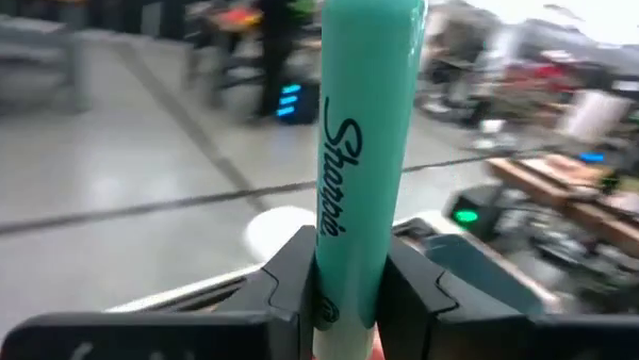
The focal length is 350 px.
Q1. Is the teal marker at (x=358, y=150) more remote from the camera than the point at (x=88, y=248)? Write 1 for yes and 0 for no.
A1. 0

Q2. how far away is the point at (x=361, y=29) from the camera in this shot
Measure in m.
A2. 0.054 m

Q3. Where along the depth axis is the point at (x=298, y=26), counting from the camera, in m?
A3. 2.883 m

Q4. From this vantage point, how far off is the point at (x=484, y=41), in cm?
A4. 403.9 cm

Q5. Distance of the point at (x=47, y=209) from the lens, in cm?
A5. 161.4 cm

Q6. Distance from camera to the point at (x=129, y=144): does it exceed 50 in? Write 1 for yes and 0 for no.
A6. 1

